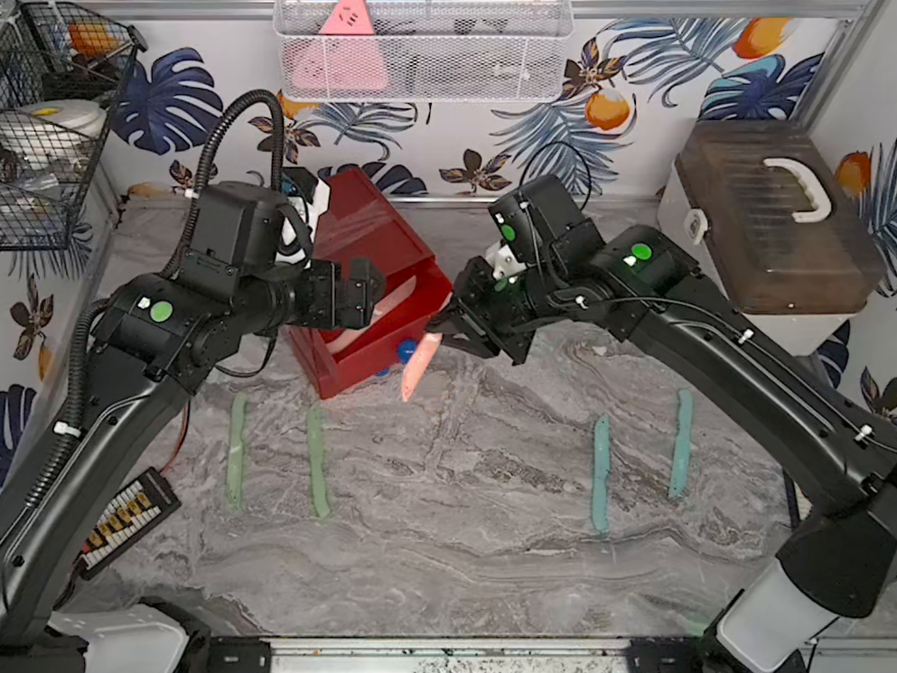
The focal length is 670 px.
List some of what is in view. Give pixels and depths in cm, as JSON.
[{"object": "left yellow connector board", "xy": [165, 500], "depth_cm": 87.6}]
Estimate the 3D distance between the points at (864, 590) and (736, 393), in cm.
14.7
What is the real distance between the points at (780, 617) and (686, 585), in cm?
27.9
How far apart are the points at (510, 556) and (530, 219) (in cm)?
49.1
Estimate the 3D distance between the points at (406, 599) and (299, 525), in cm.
16.5
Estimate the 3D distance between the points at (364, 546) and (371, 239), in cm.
39.3
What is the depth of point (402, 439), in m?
0.95
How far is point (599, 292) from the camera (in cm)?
51.0
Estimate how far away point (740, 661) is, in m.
0.64
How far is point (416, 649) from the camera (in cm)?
79.1
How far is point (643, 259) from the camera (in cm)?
51.8
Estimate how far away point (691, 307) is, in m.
0.48
